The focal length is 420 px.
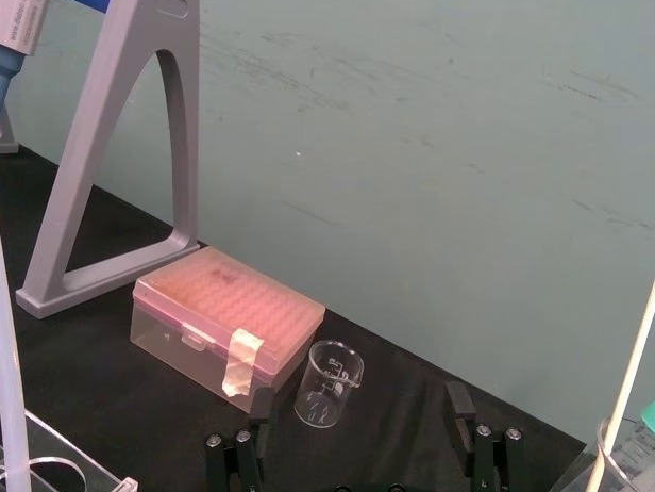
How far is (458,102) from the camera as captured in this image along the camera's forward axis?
0.573 metres

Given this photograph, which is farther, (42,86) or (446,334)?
(42,86)

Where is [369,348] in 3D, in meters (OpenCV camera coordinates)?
(0.039, 0.095, 0.385)

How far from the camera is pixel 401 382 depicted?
14.04 inches

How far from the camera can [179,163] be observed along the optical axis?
36.5cm

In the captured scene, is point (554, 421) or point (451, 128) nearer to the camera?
point (451, 128)

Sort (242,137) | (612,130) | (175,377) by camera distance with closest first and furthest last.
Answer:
(175,377), (612,130), (242,137)

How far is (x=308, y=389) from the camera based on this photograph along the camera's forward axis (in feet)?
0.935

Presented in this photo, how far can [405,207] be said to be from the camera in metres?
0.643

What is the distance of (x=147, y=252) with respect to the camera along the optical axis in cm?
38.4

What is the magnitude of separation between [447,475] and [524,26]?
1.707 feet

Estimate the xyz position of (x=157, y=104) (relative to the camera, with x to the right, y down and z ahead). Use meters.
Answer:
(-0.303, -0.252, 0.754)

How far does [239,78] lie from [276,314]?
50.9 cm

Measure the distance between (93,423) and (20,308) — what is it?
0.382 feet

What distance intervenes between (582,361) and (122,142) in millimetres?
879

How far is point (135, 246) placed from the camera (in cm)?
41.4

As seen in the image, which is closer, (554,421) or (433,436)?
(433,436)

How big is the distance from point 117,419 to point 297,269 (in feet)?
1.680

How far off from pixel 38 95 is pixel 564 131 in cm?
96.1

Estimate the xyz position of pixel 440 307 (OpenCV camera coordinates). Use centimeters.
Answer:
(18.2, 9.8, 66.7)

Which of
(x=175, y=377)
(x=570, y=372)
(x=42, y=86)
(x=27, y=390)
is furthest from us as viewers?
(x=42, y=86)

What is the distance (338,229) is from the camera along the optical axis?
0.697 meters

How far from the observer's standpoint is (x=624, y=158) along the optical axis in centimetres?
51.6
